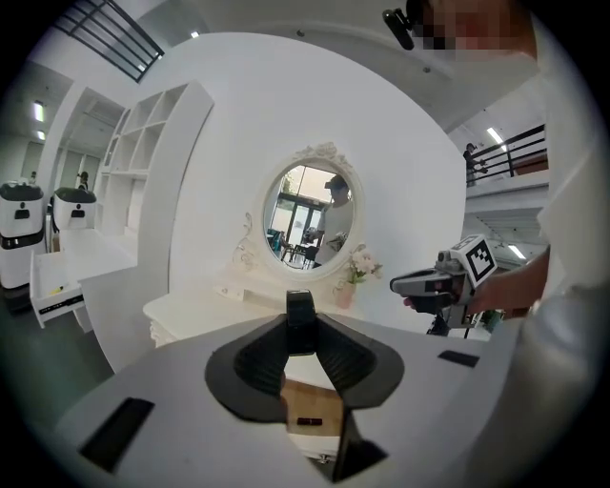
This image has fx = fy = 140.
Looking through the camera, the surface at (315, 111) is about 660mm away.
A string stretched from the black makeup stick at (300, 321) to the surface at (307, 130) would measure 892mm.
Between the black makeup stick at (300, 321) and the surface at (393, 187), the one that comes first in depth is the black makeup stick at (300, 321).
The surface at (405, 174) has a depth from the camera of 668mm.
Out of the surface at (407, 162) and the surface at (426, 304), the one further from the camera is the surface at (407, 162).
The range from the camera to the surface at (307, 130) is 671mm.
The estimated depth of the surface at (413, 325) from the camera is 718mm.
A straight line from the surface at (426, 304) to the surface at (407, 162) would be 819mm long.
